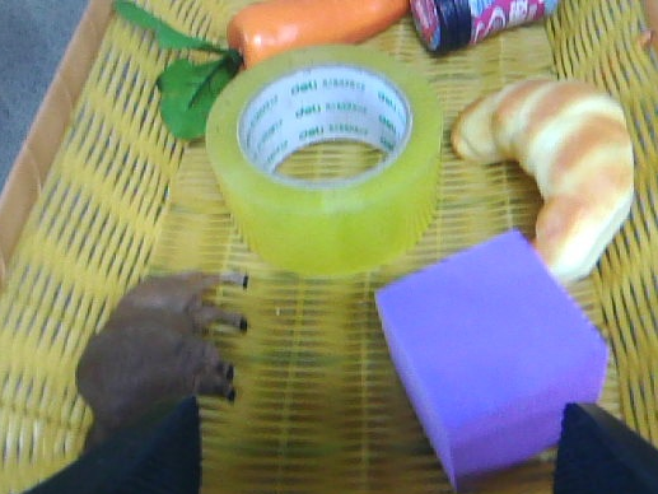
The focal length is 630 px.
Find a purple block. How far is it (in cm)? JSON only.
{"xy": [494, 346], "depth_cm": 20.7}
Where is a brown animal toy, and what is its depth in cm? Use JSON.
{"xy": [149, 359], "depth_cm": 24.1}
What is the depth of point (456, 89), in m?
0.364
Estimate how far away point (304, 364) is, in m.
0.273
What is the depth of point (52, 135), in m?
0.267
